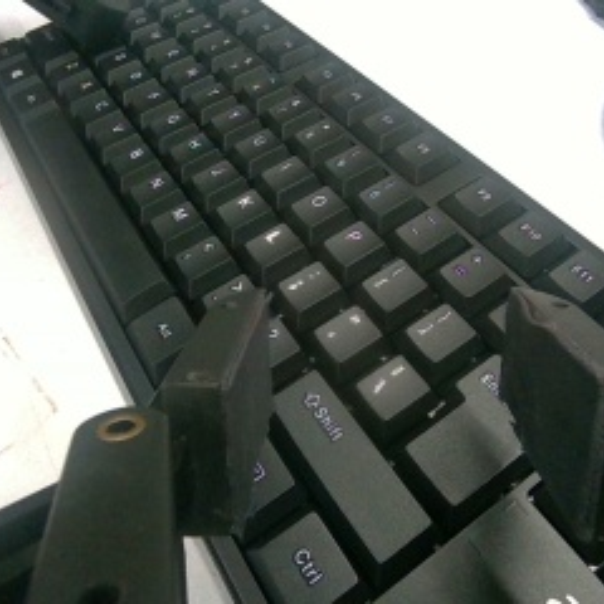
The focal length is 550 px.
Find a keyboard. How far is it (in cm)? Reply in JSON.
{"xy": [235, 172], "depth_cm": 18.1}
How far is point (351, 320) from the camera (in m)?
0.143
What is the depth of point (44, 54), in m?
0.242
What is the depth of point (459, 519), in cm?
11.6
